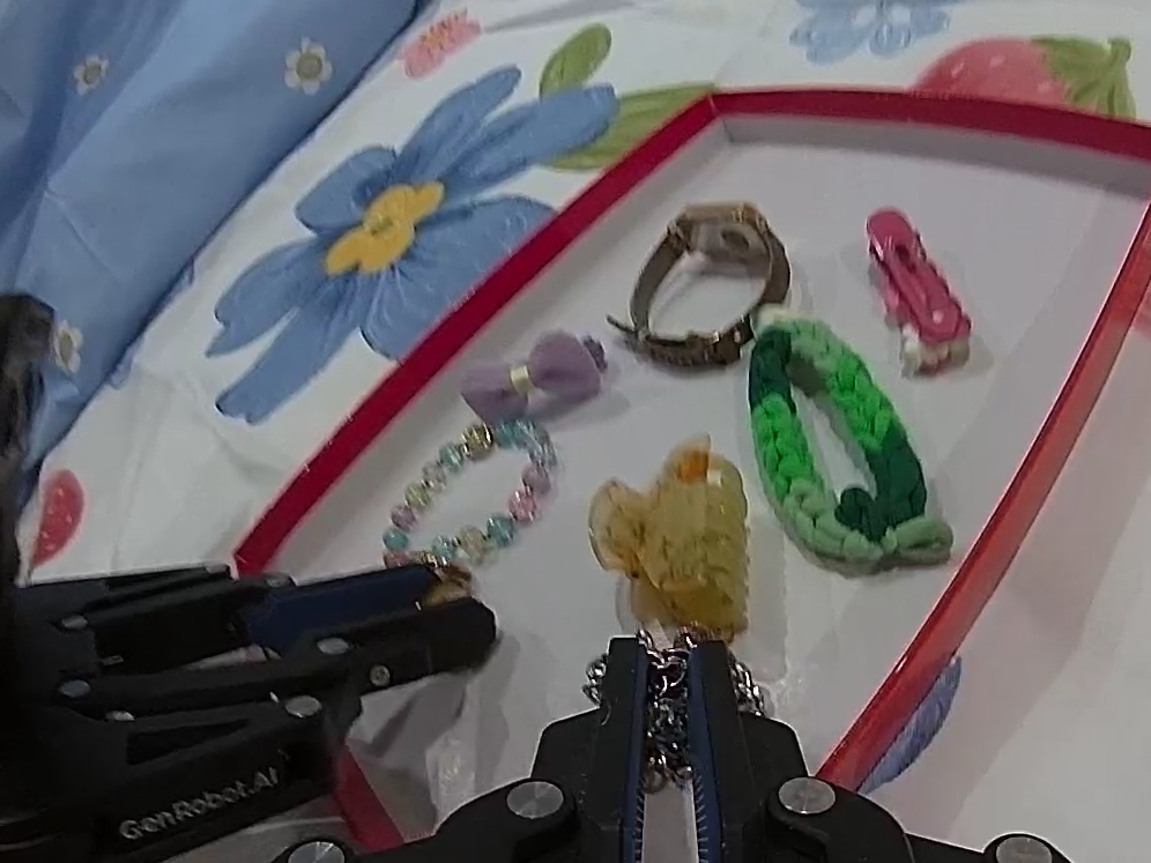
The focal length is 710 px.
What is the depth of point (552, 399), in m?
0.239
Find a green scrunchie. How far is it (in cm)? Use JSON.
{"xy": [859, 529], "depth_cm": 15.2}
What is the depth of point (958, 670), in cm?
13.3
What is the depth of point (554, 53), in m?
0.404
